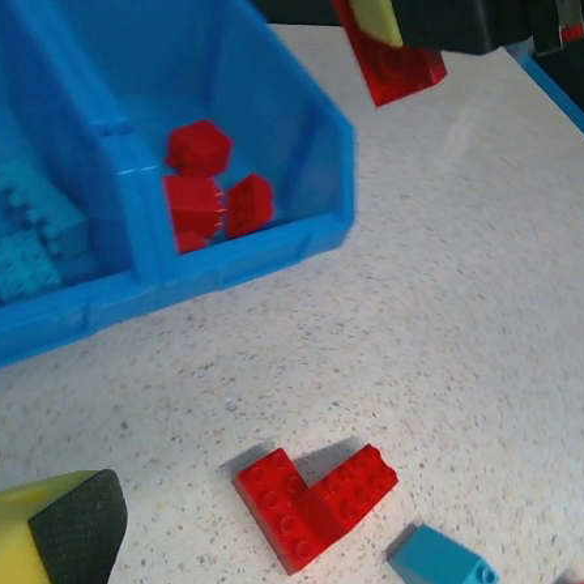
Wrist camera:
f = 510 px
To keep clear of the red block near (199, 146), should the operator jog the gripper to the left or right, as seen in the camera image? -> right
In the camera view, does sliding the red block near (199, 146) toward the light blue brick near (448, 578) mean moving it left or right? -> right
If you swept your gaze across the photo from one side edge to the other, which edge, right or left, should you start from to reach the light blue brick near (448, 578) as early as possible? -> right
